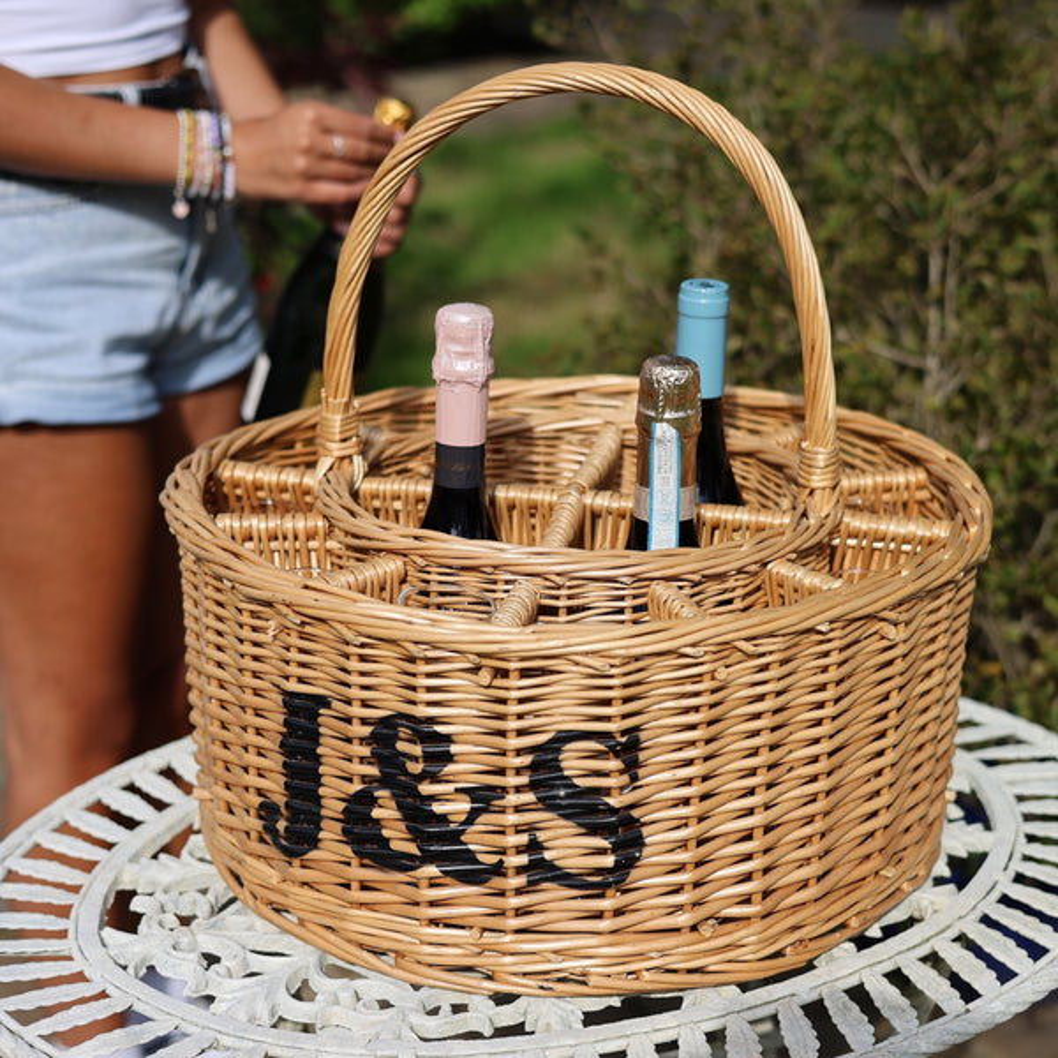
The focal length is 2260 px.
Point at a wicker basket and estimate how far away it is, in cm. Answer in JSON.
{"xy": [573, 663], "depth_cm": 118.7}
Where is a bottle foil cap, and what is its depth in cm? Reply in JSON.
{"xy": [670, 392], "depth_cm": 129.5}
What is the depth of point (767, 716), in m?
1.23
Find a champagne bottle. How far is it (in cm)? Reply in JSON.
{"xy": [309, 316], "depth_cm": 178.7}
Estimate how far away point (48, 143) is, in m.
1.48
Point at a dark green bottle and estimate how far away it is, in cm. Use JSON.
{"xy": [711, 376], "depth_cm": 139.1}
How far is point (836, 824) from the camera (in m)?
1.27
